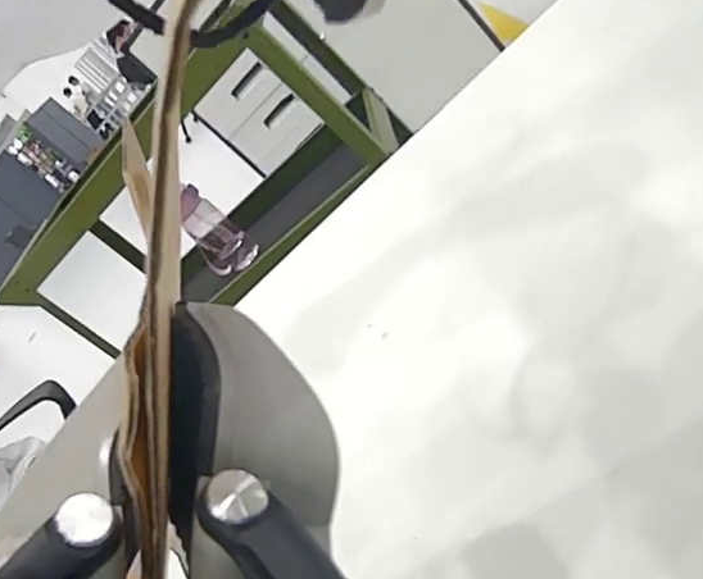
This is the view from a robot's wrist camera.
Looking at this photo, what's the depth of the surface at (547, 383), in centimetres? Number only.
32.8

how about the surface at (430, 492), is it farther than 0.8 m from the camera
Nope.

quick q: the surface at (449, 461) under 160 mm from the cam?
Nope.

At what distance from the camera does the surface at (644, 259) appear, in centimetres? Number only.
33.2

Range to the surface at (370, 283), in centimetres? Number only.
49.5

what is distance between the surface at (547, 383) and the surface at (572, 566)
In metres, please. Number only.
0.092

